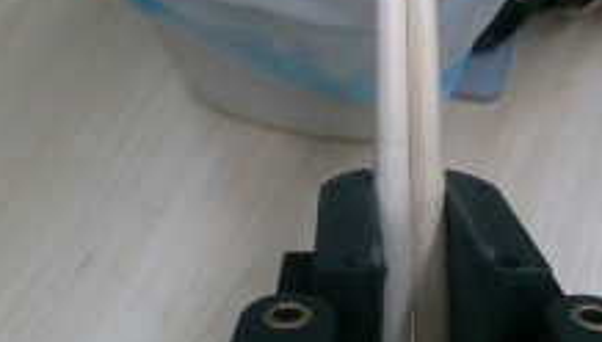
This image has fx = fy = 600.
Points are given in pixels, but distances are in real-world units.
(1) Judging from the image, how far is pixel (324,324) from pixel (512,34)?
Solution: The distance is about 12.9in.
(2) What's the depth to pixel (64,139)?
Solution: Close to 15.4in.
(3) Give the depth of pixel (512,34) relative to the camera.
Solution: The depth is 14.0in.
(4) If I'm looking through this camera, how far away is pixel (531,310)?
Solution: 2.9in or so.
